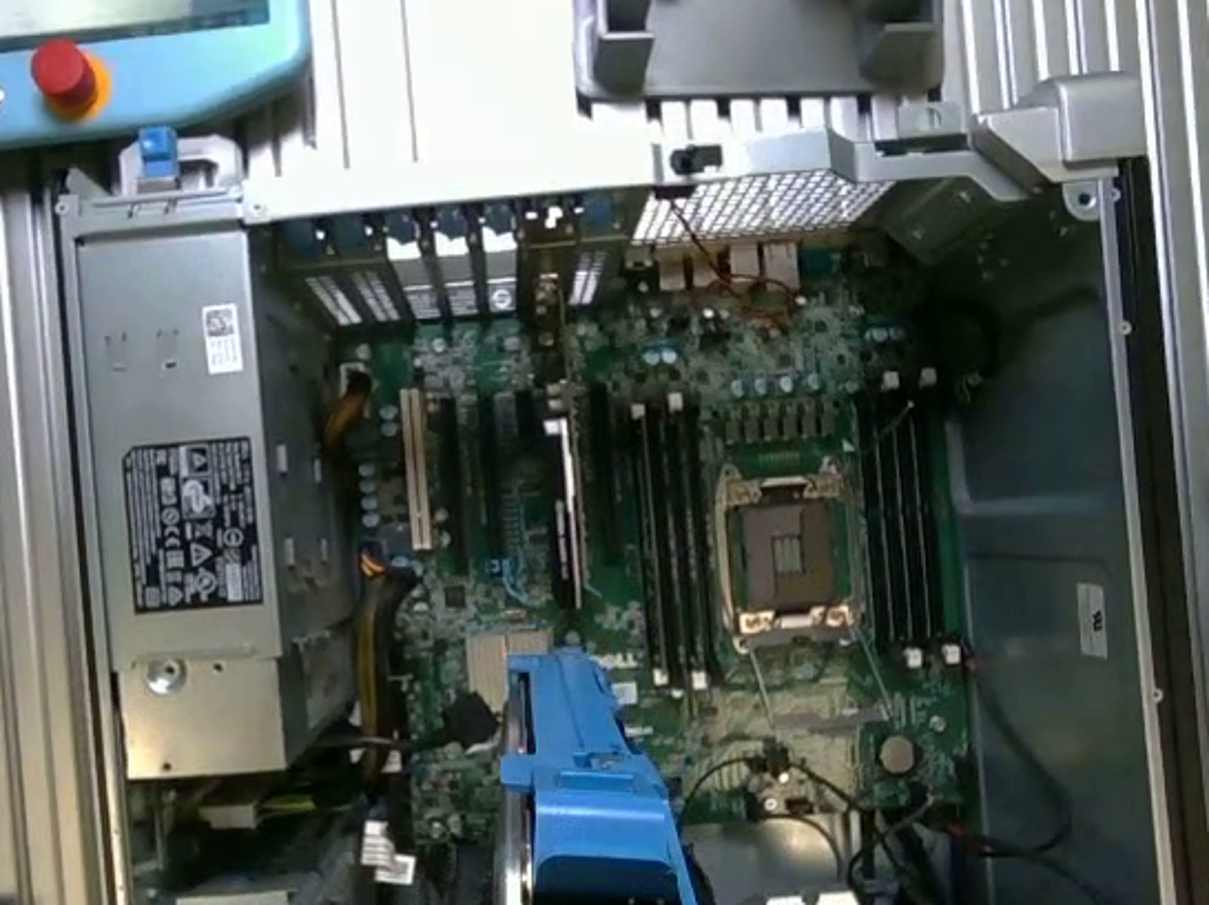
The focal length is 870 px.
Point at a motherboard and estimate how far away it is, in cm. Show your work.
Location: (685, 481)
Endpoints: (640, 266), (691, 822)
Apparent span = sqrt((691 - 640)**2 + (822 - 266)**2) = 558 px
Actual span ~ 30.6 cm
Depth = focal length * actual span / apparent span = 870 * 30.6 / 558 = 47.7 cm
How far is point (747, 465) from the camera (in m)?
0.477
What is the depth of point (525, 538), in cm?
48.1
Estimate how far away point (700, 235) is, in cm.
42.7
